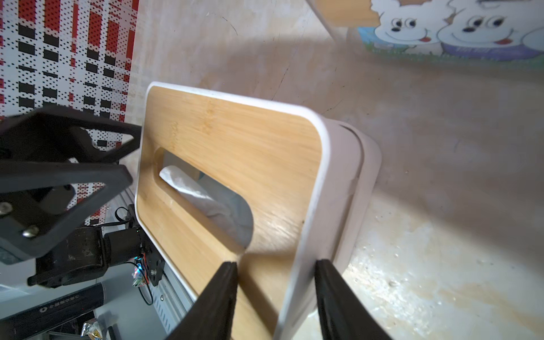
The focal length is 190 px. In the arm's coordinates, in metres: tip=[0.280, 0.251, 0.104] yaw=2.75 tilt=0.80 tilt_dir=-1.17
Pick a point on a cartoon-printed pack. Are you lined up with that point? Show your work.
Cartoon-printed pack: pixel (488, 30)
Spot straight below the gripper: (275, 275)
Offset right in the image ≈ 0.087 m
Offset up in the image ≈ 0.111 m
Image right, in the arm's axes = (cos(yaw), sin(yaw)) = (cos(2.75), sin(2.75)) = (-0.924, 0.382)
Image up, in the arm's axes = (-sin(yaw), cos(yaw)) = (-0.382, -0.924)
Move = offset right × image right + offset up × image up = 0.087 × (-0.924, 0.382) + 0.111 × (-0.382, -0.924) = (-0.123, -0.069) m
Target = tip + move = (0.280, 0.251) + (-0.123, -0.069) = (0.157, 0.182) m
Length of the move = √((-0.123)² + (-0.069)²) = 0.141 m
Lined up (within 0.02 m)? 0.141 ≥ 0.02, so no
